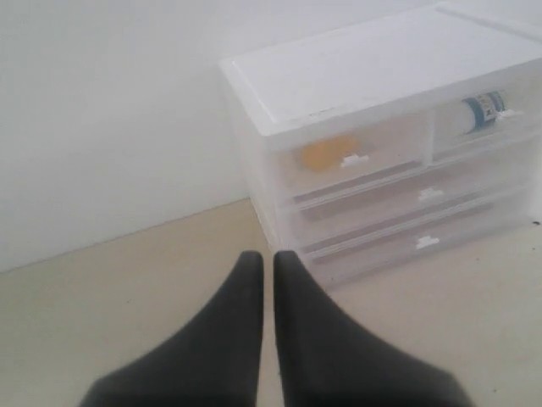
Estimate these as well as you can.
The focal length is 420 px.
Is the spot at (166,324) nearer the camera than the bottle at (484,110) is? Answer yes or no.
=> No.
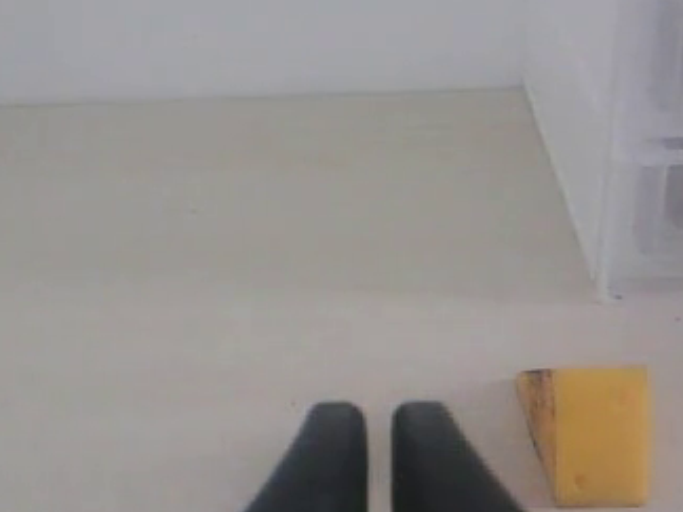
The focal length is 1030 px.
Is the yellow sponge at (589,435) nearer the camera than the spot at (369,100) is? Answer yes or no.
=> Yes.
